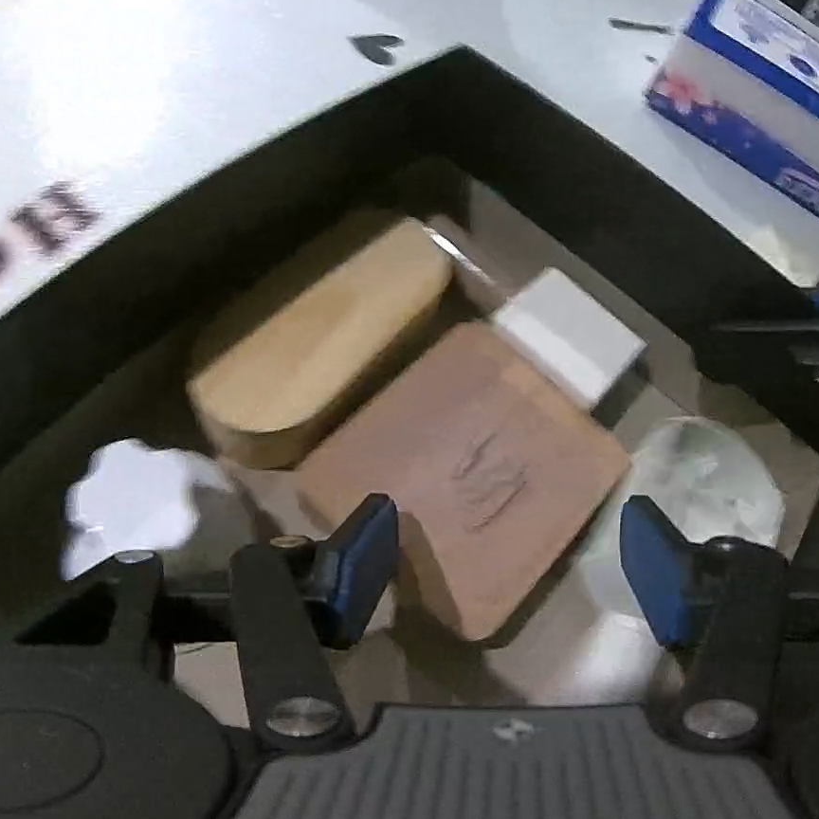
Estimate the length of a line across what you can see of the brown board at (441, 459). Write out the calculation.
Actual span ≈ 6.3 cm
Edges: (373, 399), (556, 561)
Apparent span = sqrt((556 - 373)^2 + (561 - 399)^2) = 244 px
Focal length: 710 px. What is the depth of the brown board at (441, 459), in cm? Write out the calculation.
Distance = focal length * actual span / apparent span = 710 * 6.3 / 244 = 18.3 cm
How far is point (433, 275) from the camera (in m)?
0.20
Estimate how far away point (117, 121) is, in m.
0.23
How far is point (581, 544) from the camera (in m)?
0.19
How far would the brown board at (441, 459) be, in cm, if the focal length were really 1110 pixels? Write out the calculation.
Distance = focal length * actual span / apparent span = 1110 * 6.3 / 244 = 28.7 cm
